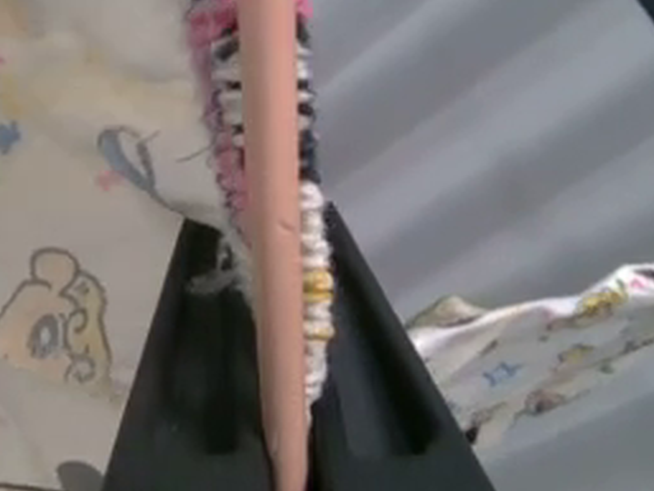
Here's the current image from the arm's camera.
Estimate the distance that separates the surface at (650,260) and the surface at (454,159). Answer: 0.32 m
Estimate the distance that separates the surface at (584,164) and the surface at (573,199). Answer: 0.05 m
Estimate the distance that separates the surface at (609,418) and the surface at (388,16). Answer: 0.69 m
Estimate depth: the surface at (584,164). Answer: 1.20 m
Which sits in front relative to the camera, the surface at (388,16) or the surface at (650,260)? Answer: the surface at (650,260)
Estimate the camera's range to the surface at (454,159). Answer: 1.31 m
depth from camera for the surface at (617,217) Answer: 1.18 m
